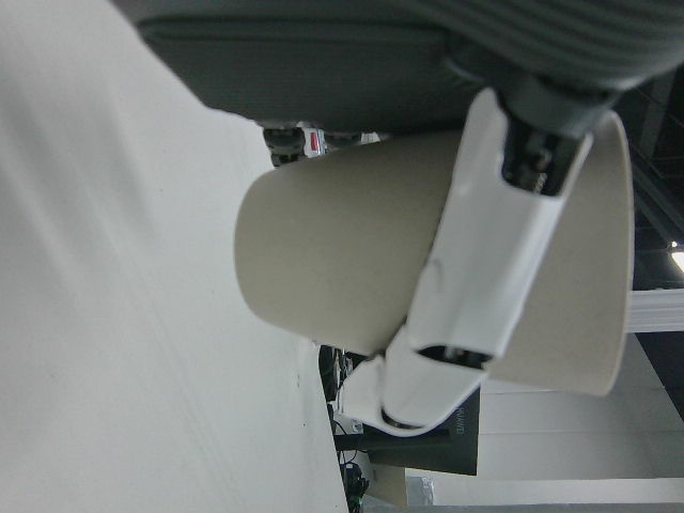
measured depth of pixel (117, 432): 317 millimetres.
pixel (339, 208) or pixel (264, 317) farther away: Pixel (264, 317).
pixel (540, 71) depth (from camera): 62 millimetres.
measured distance pixel (117, 432) to pixel (213, 76): 299 millimetres.
farther one between pixel (173, 193) and pixel (213, 76): Pixel (173, 193).
depth reading for pixel (534, 192): 72 millimetres.
est. distance pixel (540, 71) to pixel (173, 193): 387 millimetres.
pixel (264, 317) ↔ pixel (339, 208) distance: 43 millimetres.
